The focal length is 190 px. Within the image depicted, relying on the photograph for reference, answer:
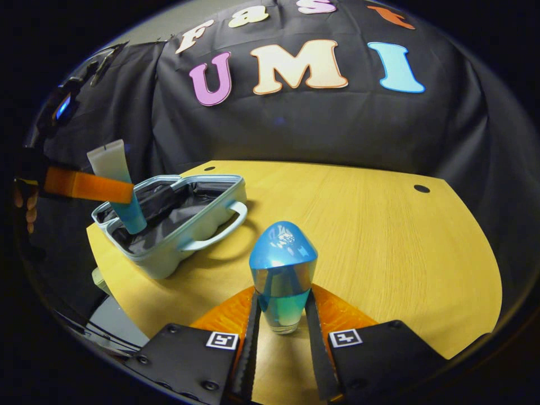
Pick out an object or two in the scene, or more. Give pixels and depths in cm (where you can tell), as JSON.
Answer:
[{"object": "yellow wooden table", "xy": [373, 237], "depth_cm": 31.2}, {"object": "suitcase", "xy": [176, 247], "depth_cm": 27.9}, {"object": "blue-capped clear bottle", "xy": [283, 269]}]

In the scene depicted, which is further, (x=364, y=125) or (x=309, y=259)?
(x=364, y=125)

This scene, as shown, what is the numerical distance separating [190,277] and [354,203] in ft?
1.373

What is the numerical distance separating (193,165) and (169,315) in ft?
3.142

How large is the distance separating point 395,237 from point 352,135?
0.476 metres

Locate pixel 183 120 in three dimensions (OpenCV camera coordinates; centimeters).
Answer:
(-49.1, -52.0, 83.4)

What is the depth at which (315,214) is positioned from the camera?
1.333 feet

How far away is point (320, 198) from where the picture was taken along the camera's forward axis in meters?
0.467

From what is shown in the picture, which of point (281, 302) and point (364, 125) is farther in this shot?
point (364, 125)

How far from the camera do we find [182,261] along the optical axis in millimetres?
313

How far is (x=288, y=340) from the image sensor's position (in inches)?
6.20

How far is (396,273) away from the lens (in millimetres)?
224

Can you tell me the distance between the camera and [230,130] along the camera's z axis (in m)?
0.775

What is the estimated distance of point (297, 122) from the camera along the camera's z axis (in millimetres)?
648

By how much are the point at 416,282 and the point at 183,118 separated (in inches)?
46.48

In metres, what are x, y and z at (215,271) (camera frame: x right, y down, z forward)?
(-0.099, 0.137, 0.288)

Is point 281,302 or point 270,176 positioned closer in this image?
point 281,302

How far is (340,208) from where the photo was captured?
415 mm
